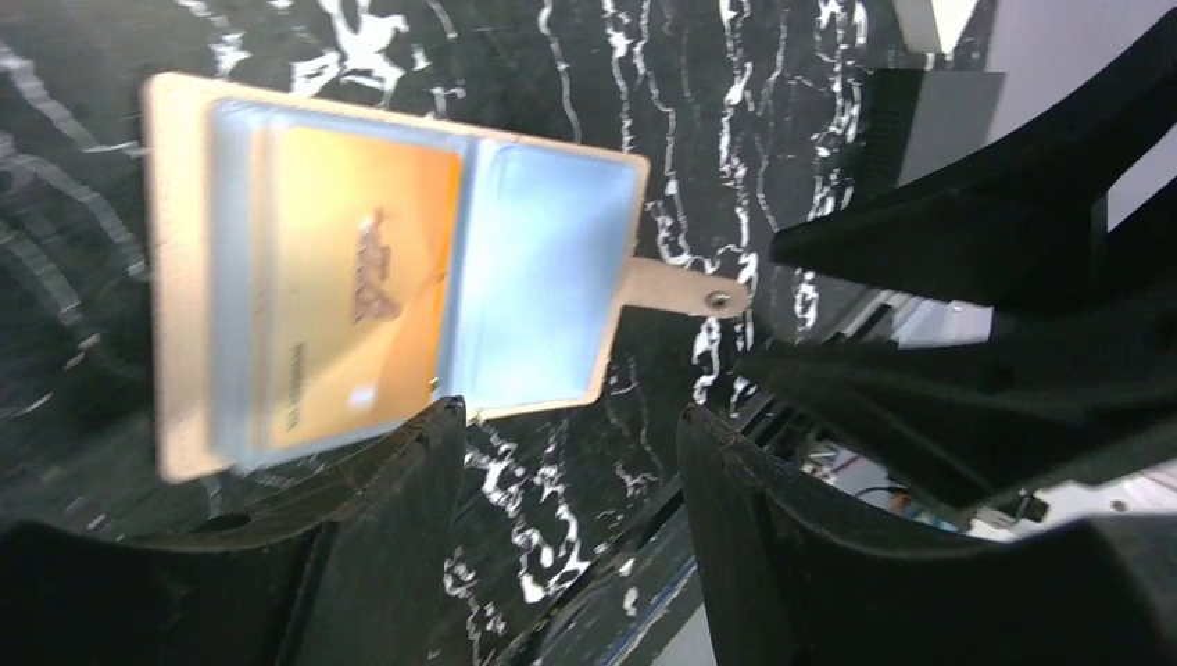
**Question:** Measure the gold card @ (361, 207) for me, longest side.
**Answer:** It's about 8.5 cm long.

